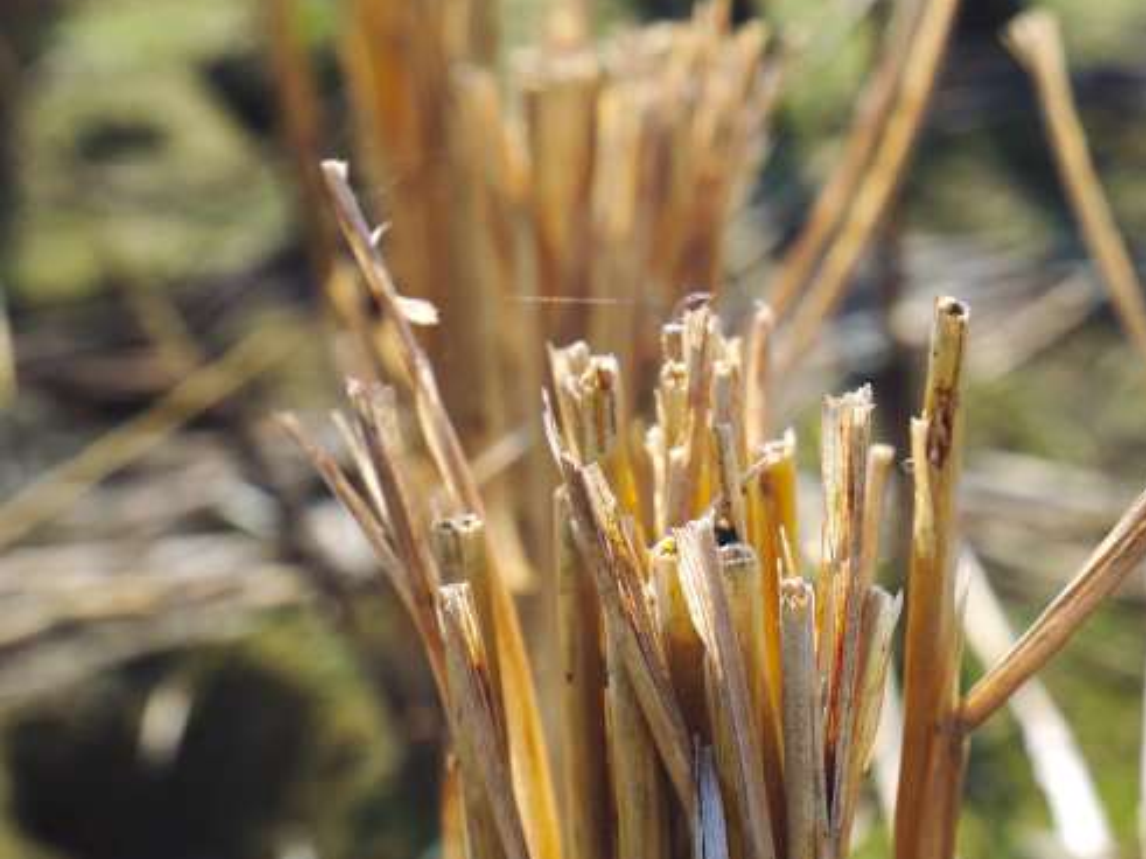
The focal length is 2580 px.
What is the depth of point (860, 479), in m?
0.26
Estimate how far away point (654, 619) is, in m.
0.26
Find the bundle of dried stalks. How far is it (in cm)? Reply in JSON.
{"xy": [708, 591], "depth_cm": 25.1}
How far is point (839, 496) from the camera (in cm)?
26.4
